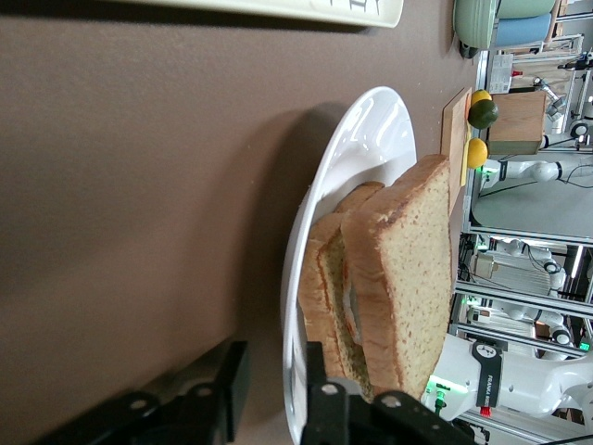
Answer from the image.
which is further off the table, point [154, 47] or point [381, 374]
Point [381, 374].

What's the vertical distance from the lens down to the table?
About 9.3 centimetres.

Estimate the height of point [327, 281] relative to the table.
About 2.1 centimetres.

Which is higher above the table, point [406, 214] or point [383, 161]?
Point [406, 214].

